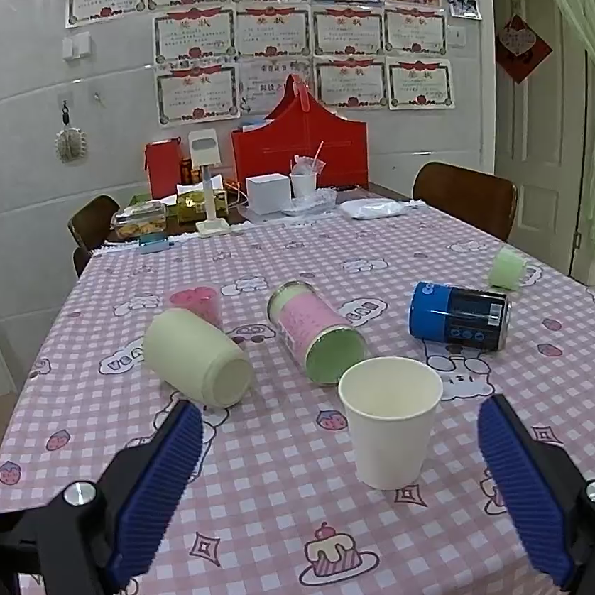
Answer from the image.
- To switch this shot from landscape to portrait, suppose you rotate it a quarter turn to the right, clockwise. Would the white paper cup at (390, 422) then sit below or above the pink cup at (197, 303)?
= below
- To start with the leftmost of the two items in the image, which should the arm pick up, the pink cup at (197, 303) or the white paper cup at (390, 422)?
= the pink cup
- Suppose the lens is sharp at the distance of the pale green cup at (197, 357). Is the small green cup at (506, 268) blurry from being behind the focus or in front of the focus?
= behind the focus
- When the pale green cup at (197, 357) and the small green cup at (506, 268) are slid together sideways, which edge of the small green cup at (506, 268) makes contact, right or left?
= left
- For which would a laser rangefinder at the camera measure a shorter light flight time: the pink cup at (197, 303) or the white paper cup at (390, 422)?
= the white paper cup
